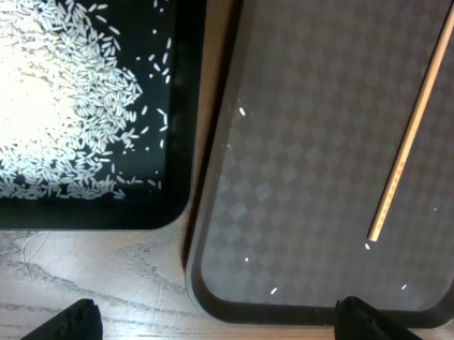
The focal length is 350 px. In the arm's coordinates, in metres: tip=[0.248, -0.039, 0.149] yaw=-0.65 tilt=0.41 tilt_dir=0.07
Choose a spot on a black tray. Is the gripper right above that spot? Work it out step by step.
Black tray: pixel (151, 207)
Where the gripper would land: (145, 206)
Error right in the picture ≈ 0.005 m
Error up in the picture ≈ -0.002 m
Picture right, in the arm's axes = (cos(yaw), sin(yaw)) = (cos(-0.65), sin(-0.65)) = (0.796, -0.605)
Picture up, in the arm's axes = (-sin(yaw), cos(yaw)) = (0.605, 0.796)
Move = error right * picture right + error up * picture up = 0.005 * (0.796, -0.605) + (-0.002) * (0.605, 0.796) = (0.003, -0.005) m
Target = tip + move = (0.248, -0.039) + (0.003, -0.005) = (0.251, -0.044) m
Length of the move = sqrt(0.003^2 + (-0.005)^2) = 0.006 m
Lined up (within 0.02 m)? 0.006 < 0.02, so yes
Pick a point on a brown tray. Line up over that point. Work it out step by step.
Brown tray: pixel (331, 60)
Where the gripper would land: (145, 206)
Error right in the picture ≈ 0.140 m
Error up in the picture ≈ 0.102 m
Picture right, in the arm's axes = (cos(yaw), sin(yaw)) = (cos(-0.65), sin(-0.65)) = (0.796, -0.605)
Picture up, in the arm's axes = (-sin(yaw), cos(yaw)) = (0.605, 0.796)
Move = error right * picture right + error up * picture up = 0.140 * (0.796, -0.605) + 0.102 * (0.605, 0.796) = (0.173, -0.004) m
Target = tip + move = (0.248, -0.039) + (0.173, -0.004) = (0.421, -0.043) m
Length of the move = sqrt(0.173^2 + (-0.004)^2) = 0.173 m
Lined up already (within 0.02 m)? 0.173 >= 0.02, so no
